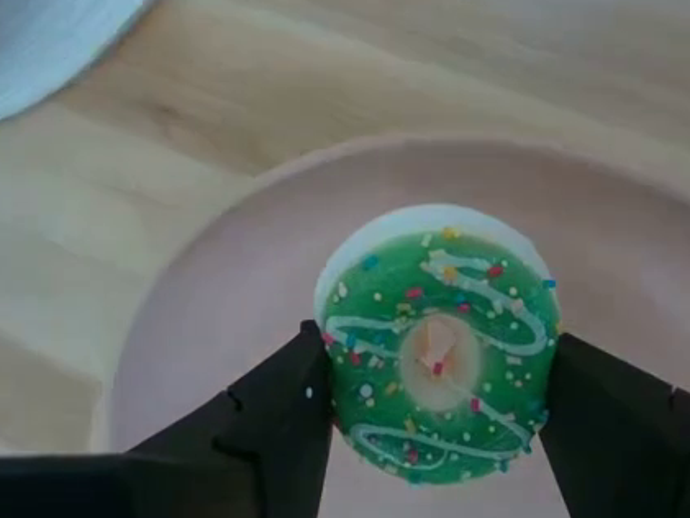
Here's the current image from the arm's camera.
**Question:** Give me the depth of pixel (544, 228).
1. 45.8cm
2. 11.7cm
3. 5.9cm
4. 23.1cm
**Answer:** 2.

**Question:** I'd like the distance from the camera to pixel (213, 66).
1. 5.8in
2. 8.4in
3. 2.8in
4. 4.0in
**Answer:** 1.

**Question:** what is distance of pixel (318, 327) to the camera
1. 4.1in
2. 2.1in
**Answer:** 1.

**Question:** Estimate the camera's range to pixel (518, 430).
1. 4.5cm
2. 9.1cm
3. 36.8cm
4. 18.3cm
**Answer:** 2.

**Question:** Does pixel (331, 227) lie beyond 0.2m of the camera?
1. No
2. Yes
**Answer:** 1.

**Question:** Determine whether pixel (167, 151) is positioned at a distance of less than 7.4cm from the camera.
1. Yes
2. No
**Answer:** 2.

